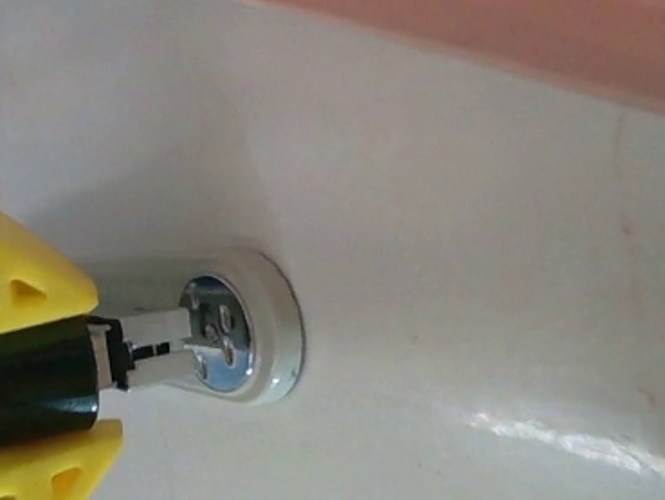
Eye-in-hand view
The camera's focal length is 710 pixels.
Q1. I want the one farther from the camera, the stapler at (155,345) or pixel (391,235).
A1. The stapler at (155,345).

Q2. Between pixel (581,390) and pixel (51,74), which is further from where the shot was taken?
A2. Pixel (51,74).

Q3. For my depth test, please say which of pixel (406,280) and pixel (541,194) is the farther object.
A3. Pixel (406,280).

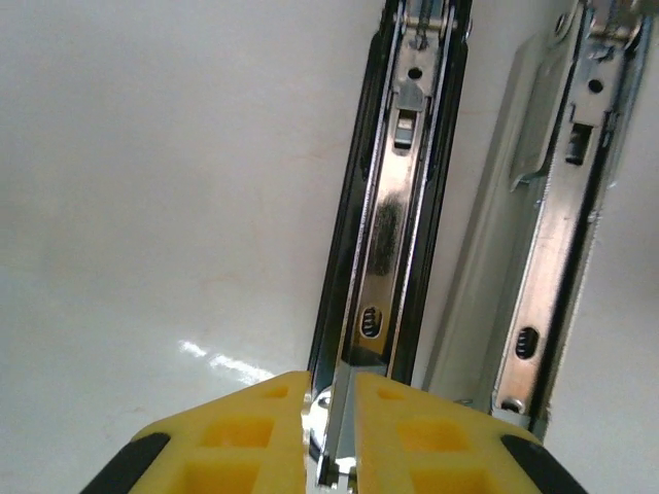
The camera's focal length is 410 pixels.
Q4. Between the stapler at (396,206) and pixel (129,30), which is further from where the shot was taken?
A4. Pixel (129,30).

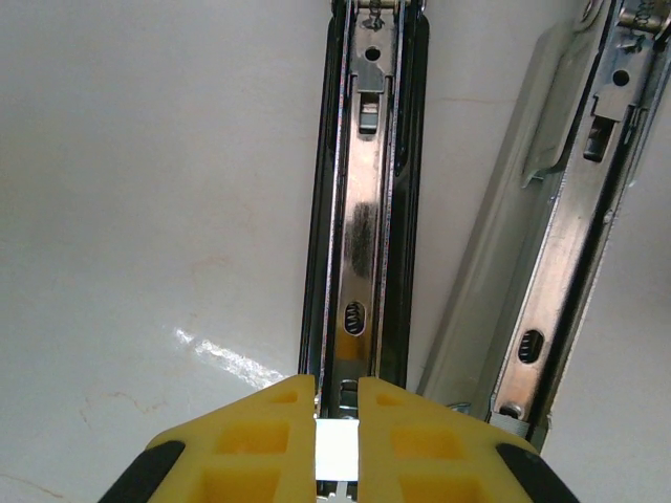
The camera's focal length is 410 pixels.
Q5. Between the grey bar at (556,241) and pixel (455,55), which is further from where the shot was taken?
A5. Pixel (455,55).

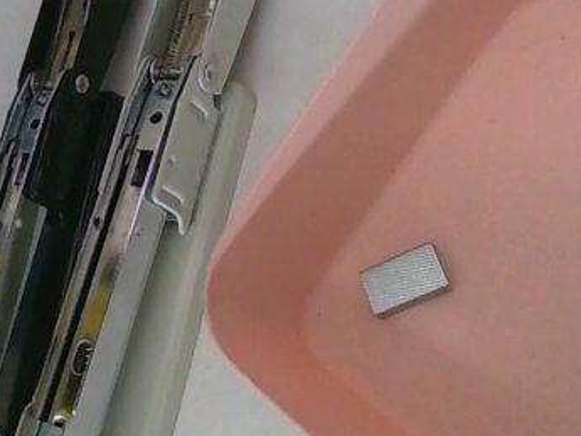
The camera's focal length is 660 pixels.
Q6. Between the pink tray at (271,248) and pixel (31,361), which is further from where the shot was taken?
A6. Pixel (31,361).

